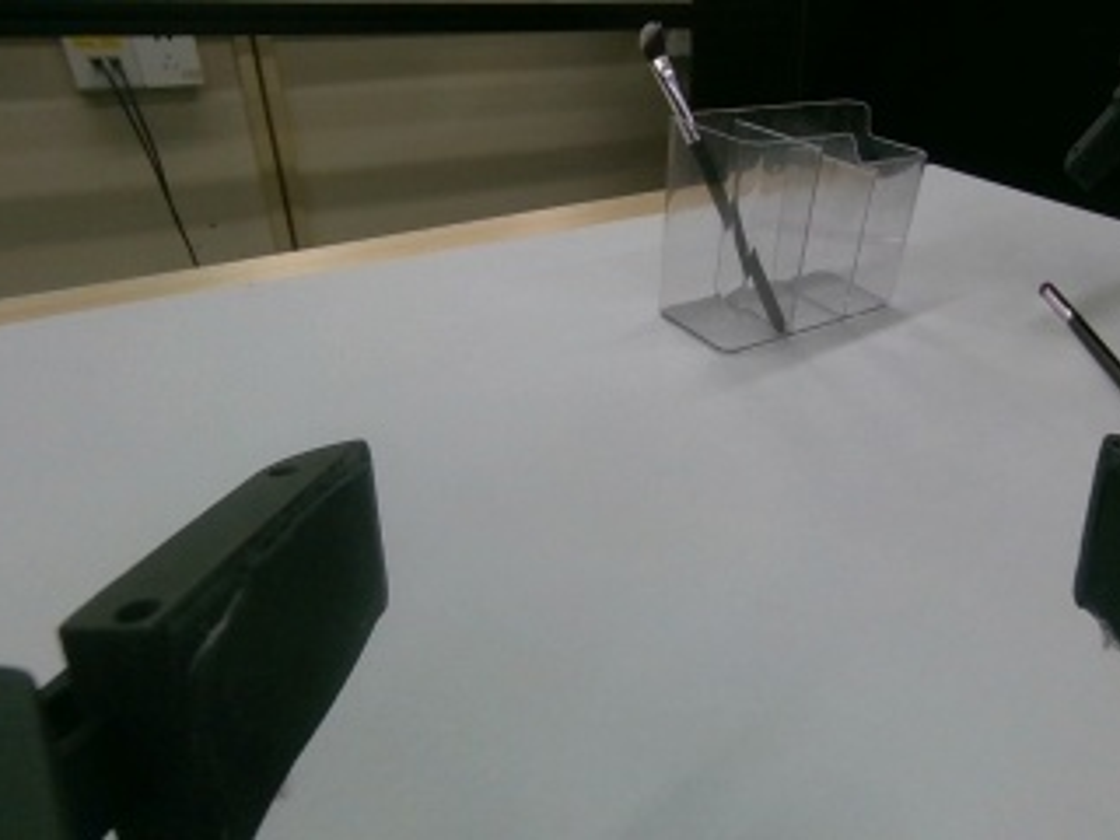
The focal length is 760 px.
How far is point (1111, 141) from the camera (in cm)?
40.5
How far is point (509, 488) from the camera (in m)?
0.27
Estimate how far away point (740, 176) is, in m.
0.33
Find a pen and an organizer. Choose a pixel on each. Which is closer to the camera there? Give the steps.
Pen: pixel (1055, 295), depth: about 44.9 cm
Organizer: pixel (817, 183), depth: about 34.6 cm
Depths: 34.6 < 44.9
Closer to the camera: organizer
